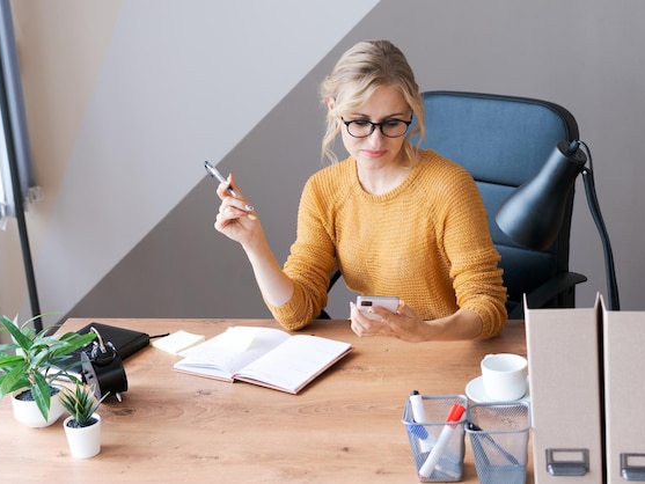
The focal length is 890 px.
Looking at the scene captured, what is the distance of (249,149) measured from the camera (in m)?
3.20

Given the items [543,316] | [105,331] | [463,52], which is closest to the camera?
[543,316]

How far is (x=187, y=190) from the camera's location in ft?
10.7

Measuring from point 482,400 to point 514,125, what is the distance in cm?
89

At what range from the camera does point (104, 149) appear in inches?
127

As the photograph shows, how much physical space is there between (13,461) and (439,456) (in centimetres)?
70

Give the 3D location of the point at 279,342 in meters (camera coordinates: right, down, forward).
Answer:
(-0.09, 0.21, 1.88)

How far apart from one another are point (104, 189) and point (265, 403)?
72.6 inches

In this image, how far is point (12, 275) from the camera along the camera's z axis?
3208 millimetres

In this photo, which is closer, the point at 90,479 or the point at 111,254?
the point at 90,479

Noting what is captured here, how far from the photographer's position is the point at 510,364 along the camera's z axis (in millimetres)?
1611

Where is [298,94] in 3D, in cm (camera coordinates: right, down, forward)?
(-9, -52, 314)

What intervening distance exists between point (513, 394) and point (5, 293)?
224cm

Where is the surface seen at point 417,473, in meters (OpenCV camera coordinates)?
(0.14, 0.35, 1.35)

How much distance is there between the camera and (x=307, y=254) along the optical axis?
210cm

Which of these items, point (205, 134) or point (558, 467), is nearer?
point (558, 467)

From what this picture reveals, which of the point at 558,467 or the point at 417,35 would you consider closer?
the point at 558,467

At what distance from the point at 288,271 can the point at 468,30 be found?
1.35 meters

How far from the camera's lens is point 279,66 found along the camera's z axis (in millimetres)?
3122

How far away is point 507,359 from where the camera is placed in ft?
5.31

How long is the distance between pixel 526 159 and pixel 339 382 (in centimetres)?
85

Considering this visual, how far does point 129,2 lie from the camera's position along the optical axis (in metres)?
3.12

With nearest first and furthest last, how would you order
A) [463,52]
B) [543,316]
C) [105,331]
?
[543,316]
[105,331]
[463,52]
